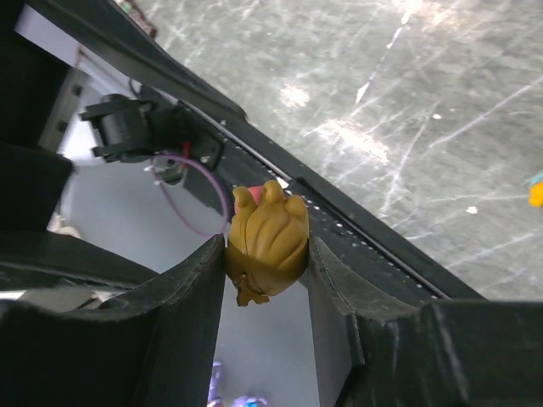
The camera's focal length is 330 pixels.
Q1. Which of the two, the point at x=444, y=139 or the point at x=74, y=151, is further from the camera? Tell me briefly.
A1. Farther: the point at x=74, y=151

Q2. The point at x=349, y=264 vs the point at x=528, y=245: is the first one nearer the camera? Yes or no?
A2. no

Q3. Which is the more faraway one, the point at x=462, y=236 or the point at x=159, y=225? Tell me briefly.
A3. The more distant is the point at x=159, y=225.

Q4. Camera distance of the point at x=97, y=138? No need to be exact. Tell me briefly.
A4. 43 centimetres from the camera.

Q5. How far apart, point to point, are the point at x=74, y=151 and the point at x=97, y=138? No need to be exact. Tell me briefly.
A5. About 4 centimetres.

